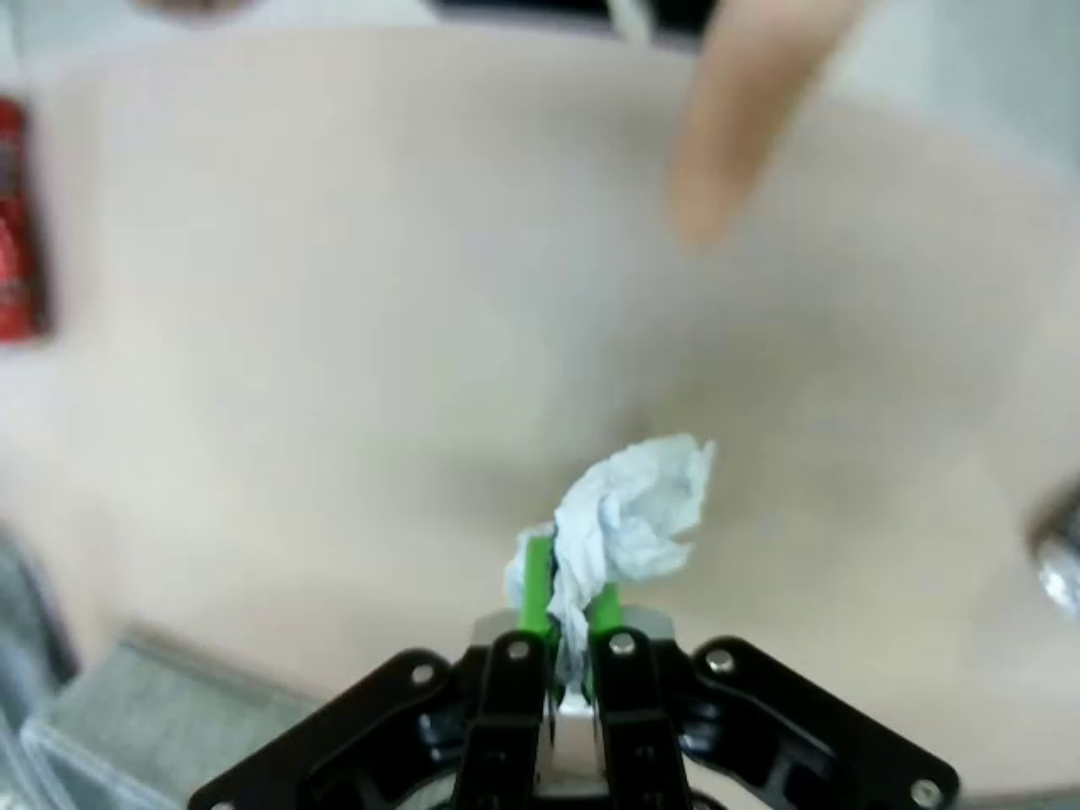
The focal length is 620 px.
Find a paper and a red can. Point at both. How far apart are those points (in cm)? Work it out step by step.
Paper: at (620, 518), depth ≈ 13.1 cm
Red can: at (17, 269), depth ≈ 19.1 cm
Gap in the image plane ≈ 25.4 cm
Depth gap = 19.1 − 13.1 = 6.0 cm
Straight-line distance = √(gap in the image plane² + depth gap²) = √(25.4² + 6.0²) = 26.1 cm
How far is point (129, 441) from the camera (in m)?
0.231
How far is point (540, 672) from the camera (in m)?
0.099
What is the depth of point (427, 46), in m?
0.164
